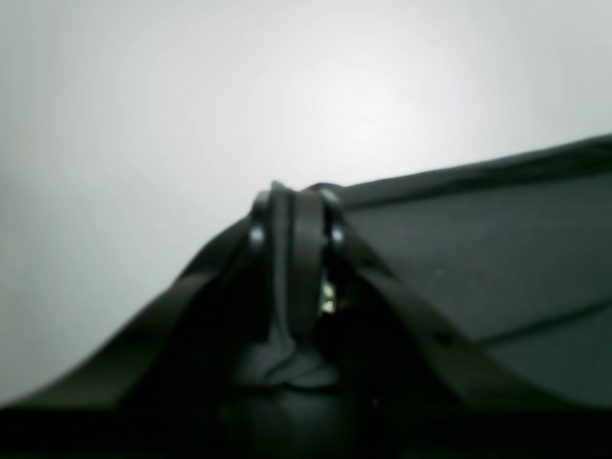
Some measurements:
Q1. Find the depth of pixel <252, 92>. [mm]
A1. 143

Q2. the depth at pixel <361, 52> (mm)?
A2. 140

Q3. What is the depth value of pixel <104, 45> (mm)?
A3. 151

